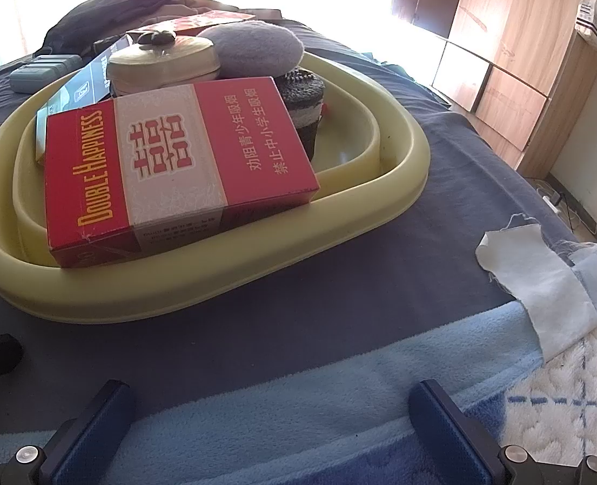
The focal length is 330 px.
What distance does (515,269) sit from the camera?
0.596 ft

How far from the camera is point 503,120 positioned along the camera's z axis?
4.288 ft

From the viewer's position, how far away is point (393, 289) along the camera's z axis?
16.0 centimetres

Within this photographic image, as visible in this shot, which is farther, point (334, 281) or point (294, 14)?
point (294, 14)

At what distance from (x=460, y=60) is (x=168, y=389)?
186.5 centimetres

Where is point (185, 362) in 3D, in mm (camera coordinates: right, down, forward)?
(-46, 49, 124)

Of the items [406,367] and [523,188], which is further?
[523,188]

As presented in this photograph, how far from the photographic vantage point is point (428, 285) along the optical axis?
165mm

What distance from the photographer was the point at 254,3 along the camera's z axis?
4.960 ft

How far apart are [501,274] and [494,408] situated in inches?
3.49

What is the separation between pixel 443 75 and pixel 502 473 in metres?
1.894

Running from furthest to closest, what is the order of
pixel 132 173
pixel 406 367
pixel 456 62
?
pixel 456 62, pixel 406 367, pixel 132 173

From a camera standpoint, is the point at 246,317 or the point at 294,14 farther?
the point at 294,14

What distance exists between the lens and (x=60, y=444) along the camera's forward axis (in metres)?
0.062

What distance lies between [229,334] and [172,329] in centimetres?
2.5

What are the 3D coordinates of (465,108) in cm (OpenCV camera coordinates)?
(86.2, -70.7, 145.7)

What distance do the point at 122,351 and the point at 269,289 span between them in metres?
0.073

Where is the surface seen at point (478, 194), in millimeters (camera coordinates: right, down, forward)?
(140, -40, 230)

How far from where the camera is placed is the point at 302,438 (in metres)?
0.107

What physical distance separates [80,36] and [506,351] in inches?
30.35

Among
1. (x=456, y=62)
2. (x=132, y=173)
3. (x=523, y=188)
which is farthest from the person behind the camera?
(x=456, y=62)

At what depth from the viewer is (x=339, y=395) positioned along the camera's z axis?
120 millimetres

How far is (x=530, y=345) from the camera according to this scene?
14.3 cm
